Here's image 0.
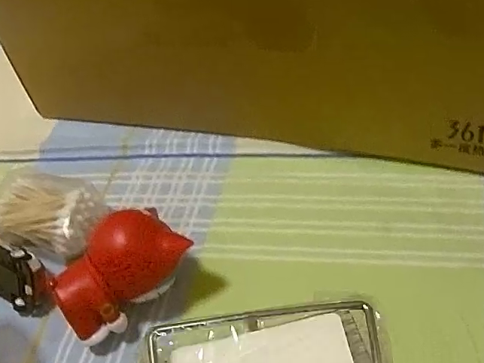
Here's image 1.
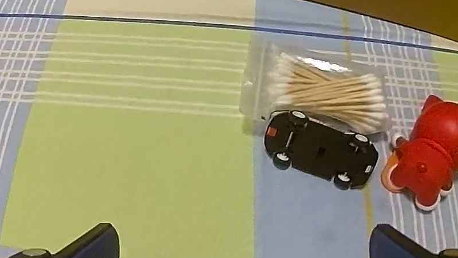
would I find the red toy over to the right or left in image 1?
right
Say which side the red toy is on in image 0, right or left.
left
